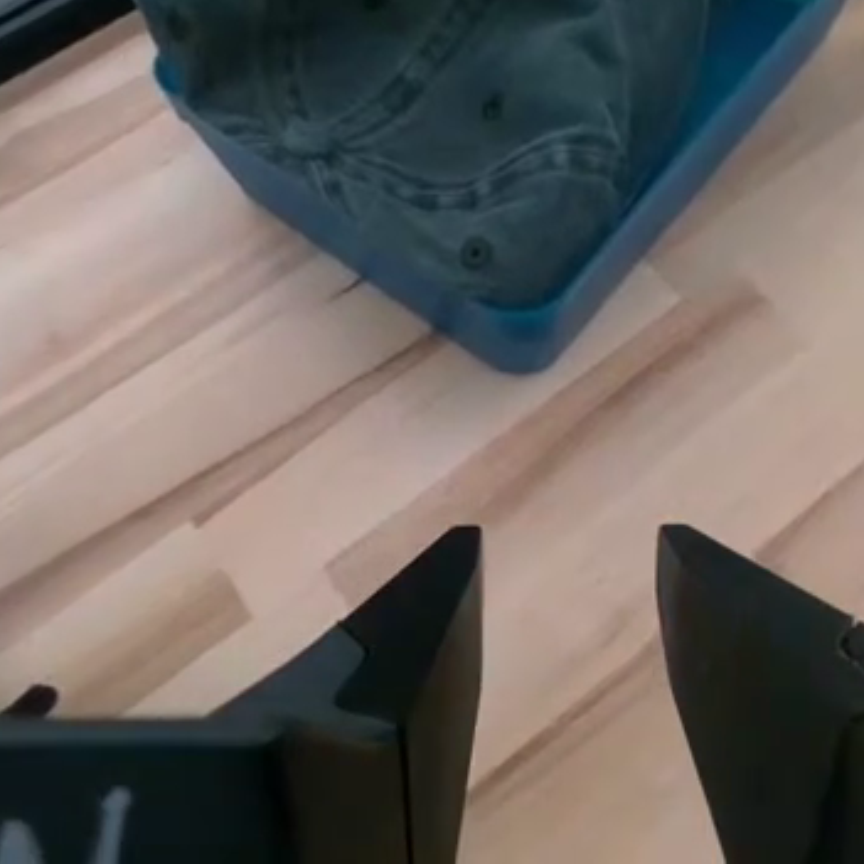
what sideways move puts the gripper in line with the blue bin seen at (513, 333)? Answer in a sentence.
The side offset from the fingertips to the blue bin seen at (513, 333) works out to 7 mm to the left.

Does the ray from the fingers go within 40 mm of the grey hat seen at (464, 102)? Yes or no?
no

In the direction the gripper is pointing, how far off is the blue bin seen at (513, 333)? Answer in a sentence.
In the pointing direction, the distance still to close between the jaws and the blue bin seen at (513, 333) is 174 mm.

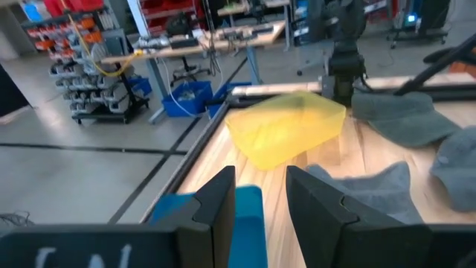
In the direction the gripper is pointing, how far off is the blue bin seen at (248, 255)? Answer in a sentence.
In the pointing direction, the distance still to close between the jaws and the blue bin seen at (248, 255) is 198 mm.

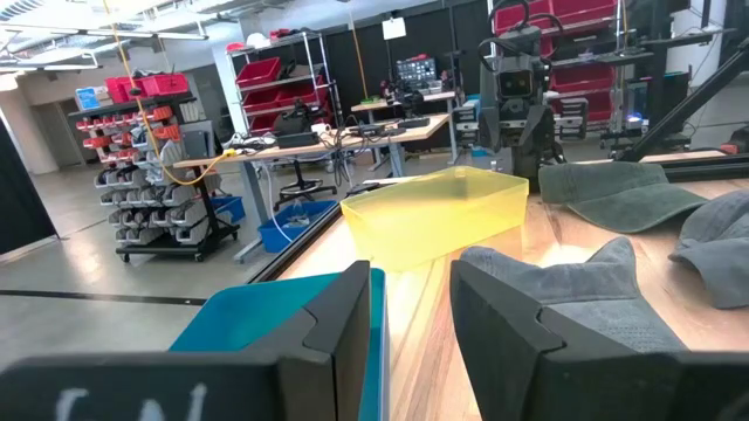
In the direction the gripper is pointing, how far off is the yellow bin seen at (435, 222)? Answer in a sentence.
In the pointing direction, the distance still to close between the jaws and the yellow bin seen at (435, 222) is 390 mm.

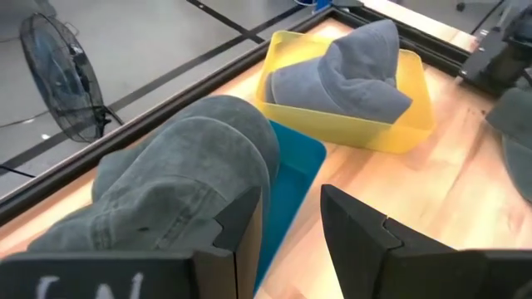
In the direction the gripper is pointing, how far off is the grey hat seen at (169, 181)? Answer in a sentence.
In the pointing direction, the distance still to close between the jaws and the grey hat seen at (169, 181) is 116 mm.

